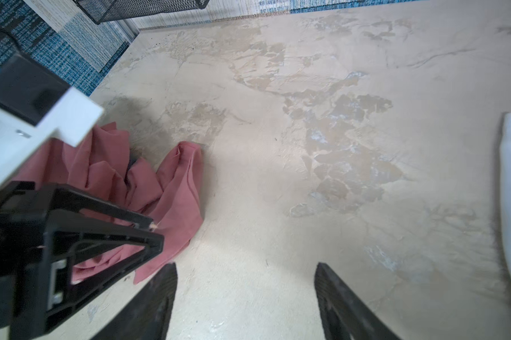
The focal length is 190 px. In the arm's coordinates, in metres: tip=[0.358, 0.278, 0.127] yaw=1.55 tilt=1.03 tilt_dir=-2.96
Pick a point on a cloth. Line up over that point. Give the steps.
Cloth: at (161, 194)
Going straight down, the gripper lands at: (279, 282)
Error right in the picture ≈ -0.145 m
Error up in the picture ≈ 0.098 m
Picture right, in the arm's axes = (cos(yaw), sin(yaw)) = (cos(1.55), sin(1.55)) = (0.021, 1.000)
Picture up, in the arm's axes = (-sin(yaw), cos(yaw)) = (-1.000, 0.021)
Move = error right × picture right + error up × picture up = -0.145 × (0.021, 1.000) + 0.098 × (-1.000, 0.021) = (-0.101, -0.143) m
Target = tip + move = (0.358, 0.278) + (-0.101, -0.143) = (0.257, 0.135) m
Length of the move = √((-0.101)² + (-0.143)²) = 0.175 m
Lined up before the move (within 0.02 m)? 0.175 ≥ 0.02, so no
